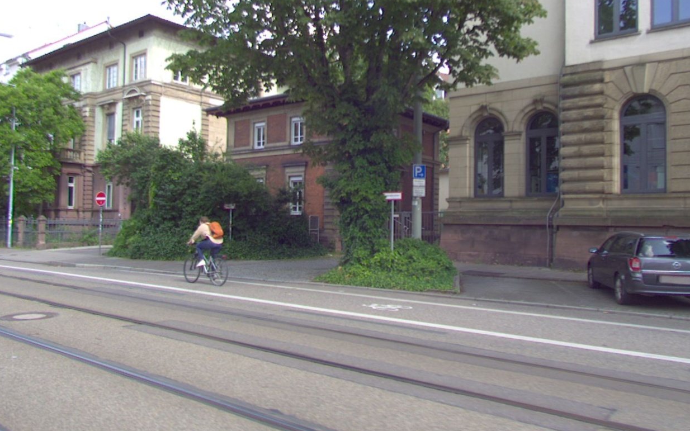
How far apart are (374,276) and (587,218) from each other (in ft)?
24.2

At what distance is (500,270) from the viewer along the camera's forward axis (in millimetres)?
18620

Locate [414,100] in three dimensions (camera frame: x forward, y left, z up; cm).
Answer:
(1529, -191, 307)

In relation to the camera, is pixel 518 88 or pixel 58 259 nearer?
pixel 518 88

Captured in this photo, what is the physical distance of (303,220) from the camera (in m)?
24.0

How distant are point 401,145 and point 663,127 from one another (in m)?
10.7

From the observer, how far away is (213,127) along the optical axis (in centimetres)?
3637

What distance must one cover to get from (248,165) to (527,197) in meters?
12.1

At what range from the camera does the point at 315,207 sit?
25611 millimetres

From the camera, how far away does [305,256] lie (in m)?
23.0

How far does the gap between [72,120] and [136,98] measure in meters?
5.14

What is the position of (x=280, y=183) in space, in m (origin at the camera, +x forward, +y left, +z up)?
(27.06, 3.12, 1.54)

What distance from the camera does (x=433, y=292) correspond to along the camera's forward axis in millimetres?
13505

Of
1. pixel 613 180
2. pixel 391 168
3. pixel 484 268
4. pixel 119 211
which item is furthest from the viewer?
pixel 119 211

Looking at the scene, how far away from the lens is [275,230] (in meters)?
22.9

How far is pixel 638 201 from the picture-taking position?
16.7 meters

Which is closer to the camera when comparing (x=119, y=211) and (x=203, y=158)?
(x=203, y=158)

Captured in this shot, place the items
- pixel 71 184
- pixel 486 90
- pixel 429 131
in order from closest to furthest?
pixel 486 90 < pixel 429 131 < pixel 71 184

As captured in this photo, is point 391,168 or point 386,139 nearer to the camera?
point 386,139

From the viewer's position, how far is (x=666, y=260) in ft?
35.2

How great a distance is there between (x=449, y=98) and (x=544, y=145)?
18.3 feet

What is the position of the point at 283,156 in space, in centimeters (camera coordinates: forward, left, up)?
(2693, 297, 280)

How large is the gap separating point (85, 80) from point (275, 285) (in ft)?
96.8
